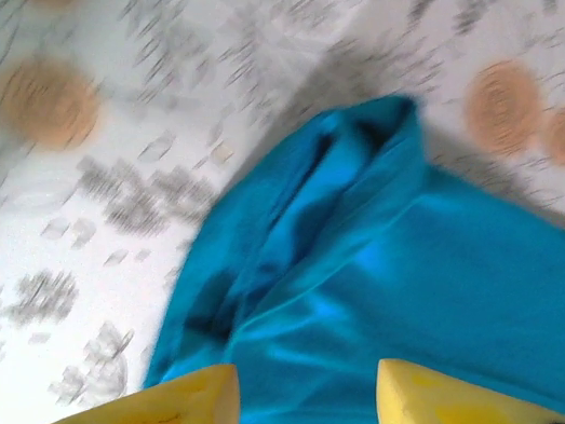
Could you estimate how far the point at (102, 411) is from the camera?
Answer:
7.0 centimetres.
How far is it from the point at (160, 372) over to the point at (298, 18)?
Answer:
13.9 centimetres.
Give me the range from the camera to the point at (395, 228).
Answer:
15.8 centimetres.
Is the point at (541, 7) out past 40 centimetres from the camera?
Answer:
Nope.
